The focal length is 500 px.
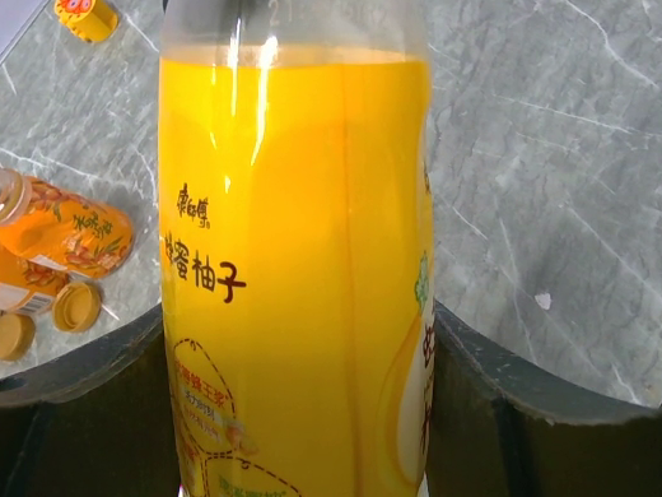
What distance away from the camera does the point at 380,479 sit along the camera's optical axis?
0.031 meters

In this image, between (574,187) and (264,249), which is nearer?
(264,249)

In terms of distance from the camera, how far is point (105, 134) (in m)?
0.468

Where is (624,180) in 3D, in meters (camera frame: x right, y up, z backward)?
(0.173, 0.040, -0.291)

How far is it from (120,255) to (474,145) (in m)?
0.284

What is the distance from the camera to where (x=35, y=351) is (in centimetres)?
41.3

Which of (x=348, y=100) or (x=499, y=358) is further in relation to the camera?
(x=499, y=358)

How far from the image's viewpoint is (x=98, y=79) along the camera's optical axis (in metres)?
0.498

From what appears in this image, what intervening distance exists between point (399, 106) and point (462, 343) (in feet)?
0.166

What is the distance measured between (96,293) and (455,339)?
37.0 cm

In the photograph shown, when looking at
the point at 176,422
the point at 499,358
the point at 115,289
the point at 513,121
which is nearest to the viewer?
the point at 176,422

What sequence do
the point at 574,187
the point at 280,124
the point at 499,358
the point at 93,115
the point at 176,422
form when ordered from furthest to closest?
1. the point at 93,115
2. the point at 574,187
3. the point at 499,358
4. the point at 280,124
5. the point at 176,422

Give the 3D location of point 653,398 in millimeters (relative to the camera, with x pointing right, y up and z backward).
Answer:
(165, -76, -253)

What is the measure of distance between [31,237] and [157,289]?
9.4cm

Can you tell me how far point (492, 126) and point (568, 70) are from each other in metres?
0.061

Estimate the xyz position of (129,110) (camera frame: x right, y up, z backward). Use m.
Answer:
(-0.191, 0.131, -0.466)

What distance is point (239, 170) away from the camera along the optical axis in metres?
0.073

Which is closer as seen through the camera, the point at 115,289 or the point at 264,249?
the point at 264,249

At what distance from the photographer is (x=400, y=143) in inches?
3.06

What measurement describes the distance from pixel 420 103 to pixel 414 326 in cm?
3.9

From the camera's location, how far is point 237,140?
0.072 metres

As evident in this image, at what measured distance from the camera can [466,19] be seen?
1.195 feet

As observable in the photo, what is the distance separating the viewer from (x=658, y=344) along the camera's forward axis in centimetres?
26.0
